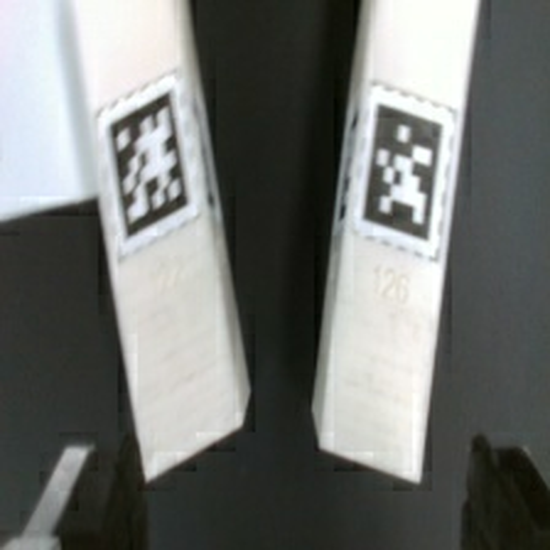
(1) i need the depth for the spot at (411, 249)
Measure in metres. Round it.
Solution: 0.12 metres
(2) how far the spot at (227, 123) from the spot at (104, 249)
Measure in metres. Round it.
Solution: 0.05 metres
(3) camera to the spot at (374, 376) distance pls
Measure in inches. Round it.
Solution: 5 inches
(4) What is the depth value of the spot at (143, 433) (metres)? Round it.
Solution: 0.12 metres
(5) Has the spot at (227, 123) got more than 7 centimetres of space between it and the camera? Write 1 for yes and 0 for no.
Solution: 1
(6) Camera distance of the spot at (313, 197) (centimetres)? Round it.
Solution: 15 centimetres
